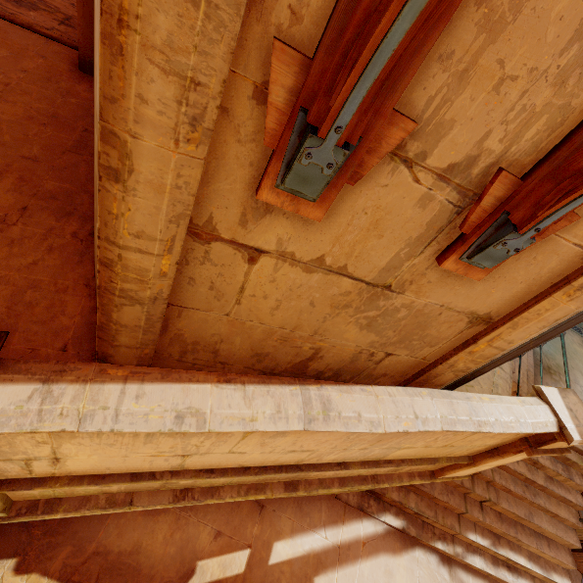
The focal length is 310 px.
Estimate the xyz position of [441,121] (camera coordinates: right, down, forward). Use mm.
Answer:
(566, -643, 1179)

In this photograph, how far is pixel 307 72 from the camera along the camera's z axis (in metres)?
1.02

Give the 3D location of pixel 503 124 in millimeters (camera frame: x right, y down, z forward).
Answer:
(814, -640, 1199)

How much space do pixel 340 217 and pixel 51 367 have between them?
1.59m

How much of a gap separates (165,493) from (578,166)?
145 inches

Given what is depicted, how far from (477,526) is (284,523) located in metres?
3.71

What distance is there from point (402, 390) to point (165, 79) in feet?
8.01

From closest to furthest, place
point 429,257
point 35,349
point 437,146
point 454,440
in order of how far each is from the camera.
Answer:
point 437,146 → point 429,257 → point 35,349 → point 454,440

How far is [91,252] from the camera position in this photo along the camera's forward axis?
341 cm

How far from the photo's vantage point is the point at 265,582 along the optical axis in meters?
3.75

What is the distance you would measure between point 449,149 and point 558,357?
9.72m

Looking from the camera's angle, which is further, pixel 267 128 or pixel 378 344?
pixel 378 344

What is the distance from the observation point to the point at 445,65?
3.43 feet

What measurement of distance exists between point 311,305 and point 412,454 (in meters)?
2.36

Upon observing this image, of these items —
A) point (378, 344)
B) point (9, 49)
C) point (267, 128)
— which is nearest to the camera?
point (267, 128)

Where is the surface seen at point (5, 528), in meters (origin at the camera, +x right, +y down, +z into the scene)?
(-2.68, 2.22, 2.96)

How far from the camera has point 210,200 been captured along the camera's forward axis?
4.56 feet

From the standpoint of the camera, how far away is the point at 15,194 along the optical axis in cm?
345

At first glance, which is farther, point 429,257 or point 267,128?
point 429,257

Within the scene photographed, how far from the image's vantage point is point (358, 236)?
1580mm

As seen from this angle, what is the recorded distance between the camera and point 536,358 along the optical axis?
7.65 metres

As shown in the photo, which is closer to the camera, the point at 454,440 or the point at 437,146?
the point at 437,146

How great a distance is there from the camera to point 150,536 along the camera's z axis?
3.46 meters
